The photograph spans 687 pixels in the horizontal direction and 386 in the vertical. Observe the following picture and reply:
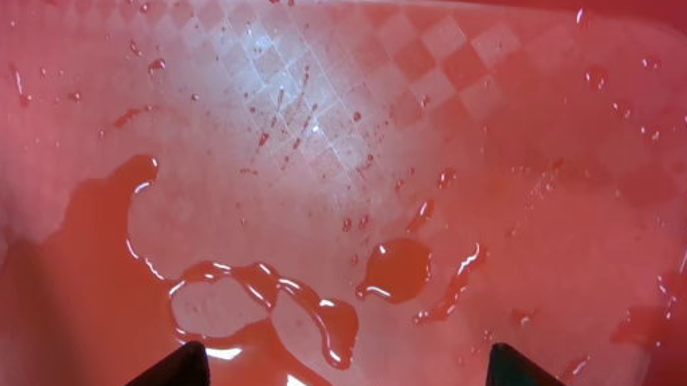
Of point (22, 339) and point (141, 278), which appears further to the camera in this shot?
point (22, 339)

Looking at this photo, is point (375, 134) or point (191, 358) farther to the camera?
point (375, 134)

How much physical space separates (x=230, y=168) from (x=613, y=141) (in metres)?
0.146

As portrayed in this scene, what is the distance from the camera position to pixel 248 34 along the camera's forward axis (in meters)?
0.185

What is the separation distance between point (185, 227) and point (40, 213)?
11.3 cm

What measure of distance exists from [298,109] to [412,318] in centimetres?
9.3

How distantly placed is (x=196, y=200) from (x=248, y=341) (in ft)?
0.224

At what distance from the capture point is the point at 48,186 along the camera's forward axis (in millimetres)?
248

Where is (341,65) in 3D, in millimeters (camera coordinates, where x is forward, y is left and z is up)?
(167, 1, 49)

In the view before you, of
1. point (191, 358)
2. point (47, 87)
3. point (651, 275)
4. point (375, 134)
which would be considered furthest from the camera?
point (47, 87)

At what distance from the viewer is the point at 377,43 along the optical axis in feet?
0.528

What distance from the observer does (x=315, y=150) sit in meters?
0.174

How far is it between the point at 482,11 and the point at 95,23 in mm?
192

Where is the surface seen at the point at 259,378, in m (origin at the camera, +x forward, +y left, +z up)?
(0.192, 0.037, -0.083)

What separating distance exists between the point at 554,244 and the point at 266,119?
0.392 feet

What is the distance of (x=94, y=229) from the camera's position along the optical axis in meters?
0.234

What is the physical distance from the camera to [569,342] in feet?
0.453

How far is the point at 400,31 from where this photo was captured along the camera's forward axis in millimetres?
157

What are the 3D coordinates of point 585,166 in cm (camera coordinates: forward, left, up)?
(13.4, -7.5, 0.8)

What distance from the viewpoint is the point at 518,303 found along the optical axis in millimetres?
144

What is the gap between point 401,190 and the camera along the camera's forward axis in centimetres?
16.0

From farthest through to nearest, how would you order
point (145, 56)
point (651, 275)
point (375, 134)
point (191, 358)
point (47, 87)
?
point (47, 87), point (145, 56), point (375, 134), point (651, 275), point (191, 358)

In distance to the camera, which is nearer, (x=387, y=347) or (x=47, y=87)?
(x=387, y=347)
